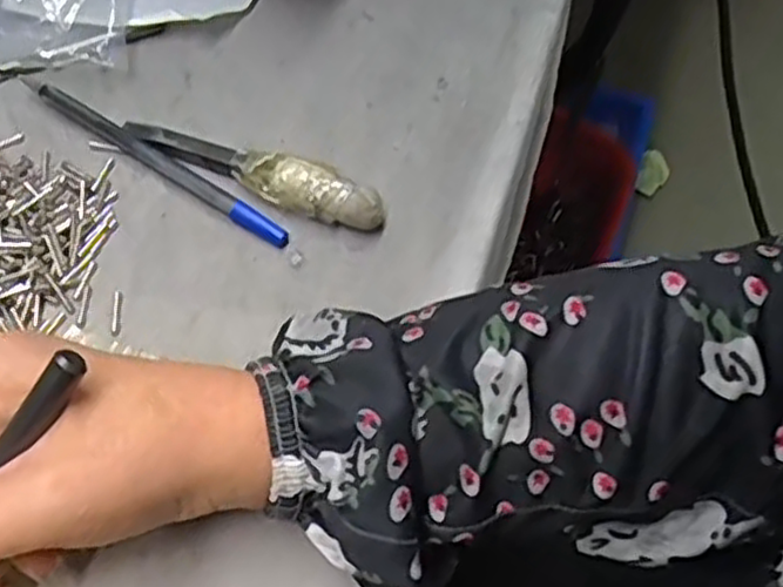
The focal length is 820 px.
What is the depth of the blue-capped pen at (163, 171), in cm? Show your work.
Edge pixels: (30, 83), (289, 244)
Physical size parallel to the image plane ≈ 12.5 cm
Apparent size = sqrt((289 - 30)^2 + (244 - 83)^2) = 305 px
Depth = focal length * physical size / apparent size = 820 * 12.5 / 305 = 33.6 cm
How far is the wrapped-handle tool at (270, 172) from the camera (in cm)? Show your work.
Edge pixels: (128, 131), (384, 204)
Physical size parallel to the image plane ≈ 10.5 cm
Apparent size = sqrt((384 - 128)^2 + (204 - 131)^2) = 266 px
Depth = focal length * physical size / apparent size = 820 * 10.5 / 266 = 32.4 cm
